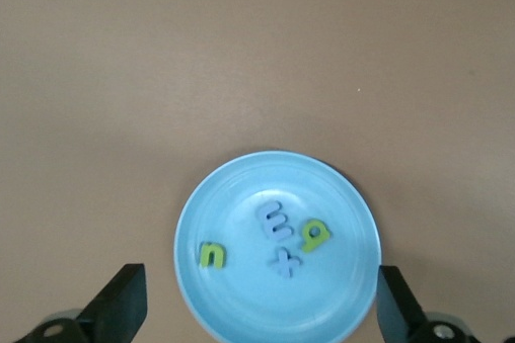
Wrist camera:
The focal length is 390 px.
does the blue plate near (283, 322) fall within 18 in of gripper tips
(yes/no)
Yes

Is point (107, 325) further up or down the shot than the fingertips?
Down

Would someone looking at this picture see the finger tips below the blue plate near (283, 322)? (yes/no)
No

